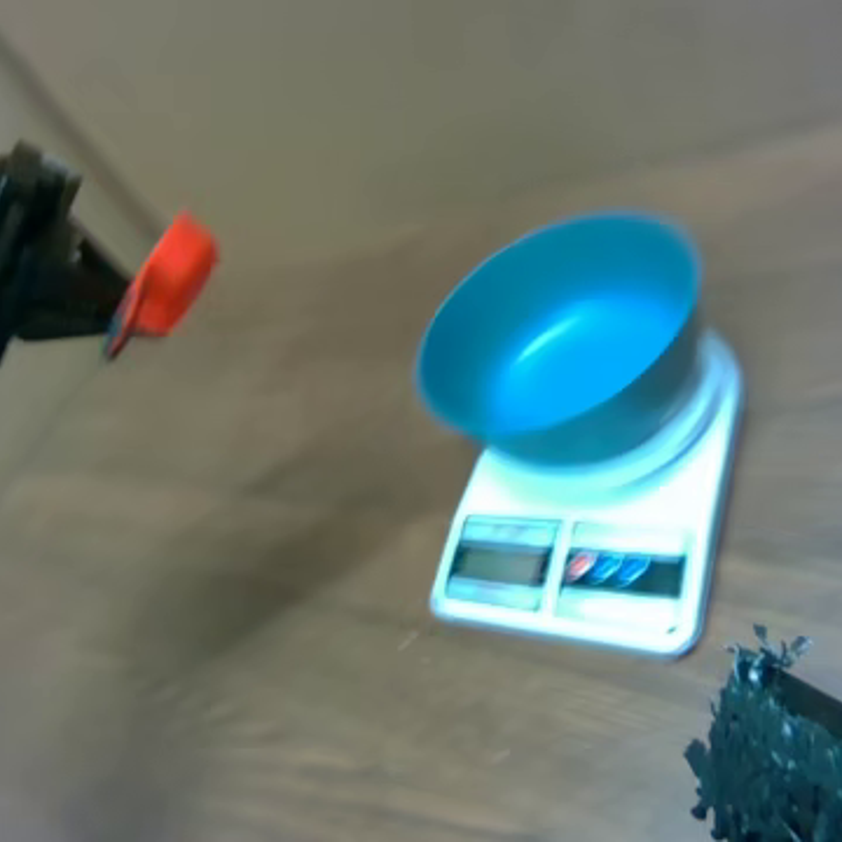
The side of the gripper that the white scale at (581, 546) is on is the right.
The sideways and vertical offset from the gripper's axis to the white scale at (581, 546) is 12.4 cm to the right and 16.8 cm down.
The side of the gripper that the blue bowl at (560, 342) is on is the right.
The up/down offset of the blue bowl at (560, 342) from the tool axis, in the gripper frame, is 9.2 cm down.
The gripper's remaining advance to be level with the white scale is 28.2 cm.
